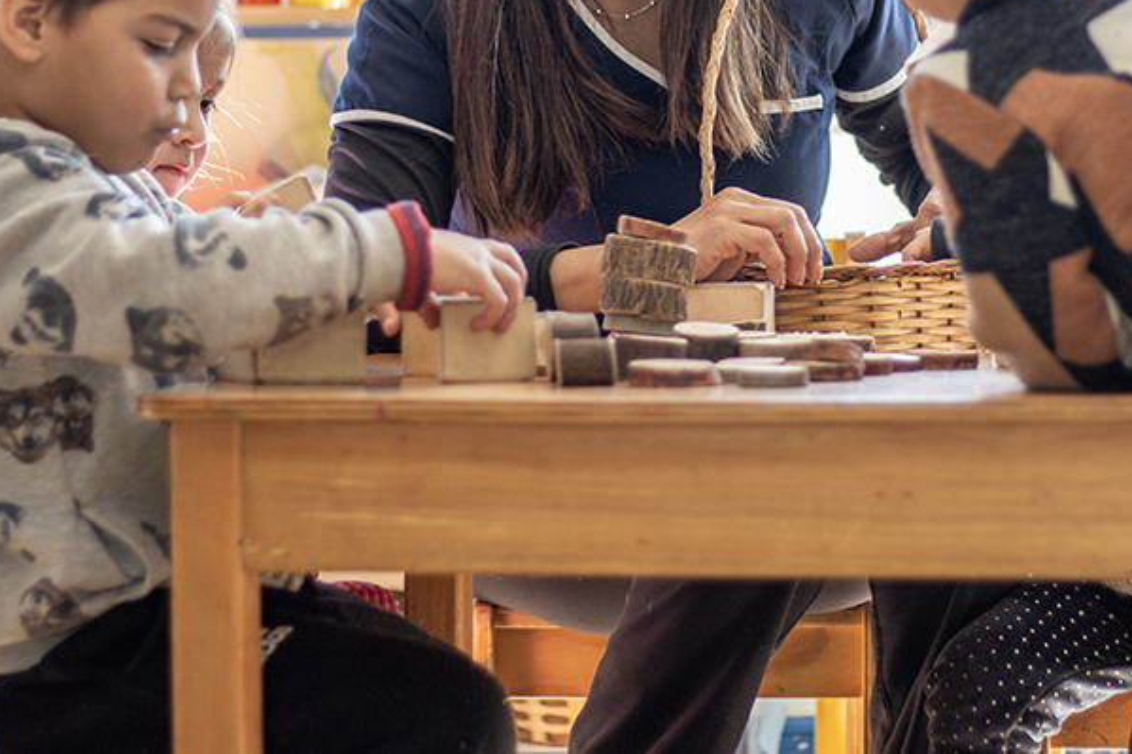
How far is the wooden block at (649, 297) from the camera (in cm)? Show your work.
Opposite edges: (601, 292), (687, 305)
True size ≈ 4.0 cm
Apparent size = √((687 - 601)² + (305 - 292)²) = 87 px
Focal length ≈ 4970 px
Depth = focal length · true size / apparent size = 4970 · 4.0 / 87 = 228.5 cm
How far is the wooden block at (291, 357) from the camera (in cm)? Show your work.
Opposite edges: (214, 367), (365, 364)
True size ≈ 6.6 cm
Apparent size = √((365 - 214)² + (367 - 364)²) = 151 px
Depth = focal length · true size / apparent size = 4970 · 6.6 / 151 = 217.2 cm
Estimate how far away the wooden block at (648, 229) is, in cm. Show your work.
Opposite edges: (616, 223), (688, 238)
True size ≈ 3.4 cm
Apparent size = √((688 - 616)² + (238 - 223)²) = 74 px
Depth = focal length · true size / apparent size = 4970 · 3.4 / 74 = 228.4 cm
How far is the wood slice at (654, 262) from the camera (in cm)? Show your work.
Opposite edges: (602, 254), (695, 263)
True size ≈ 4.3 cm
Apparent size = √((695 - 602)² + (263 - 254)²) = 93 px
Depth = focal length · true size / apparent size = 4970 · 4.3 / 93 = 229.8 cm
